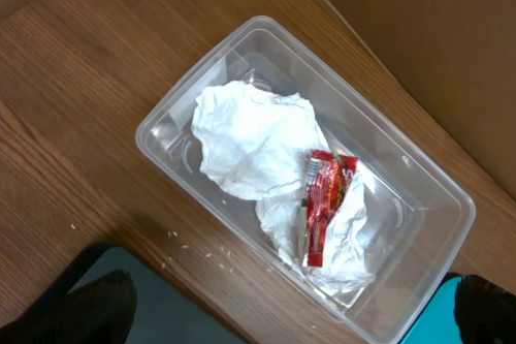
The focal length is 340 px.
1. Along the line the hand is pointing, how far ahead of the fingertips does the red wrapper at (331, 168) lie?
29.0 centimetres
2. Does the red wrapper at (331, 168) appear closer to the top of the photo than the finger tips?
yes
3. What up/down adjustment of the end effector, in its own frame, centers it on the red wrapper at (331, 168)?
down 10.4 centimetres
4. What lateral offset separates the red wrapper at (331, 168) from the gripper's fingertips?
right 4.1 centimetres
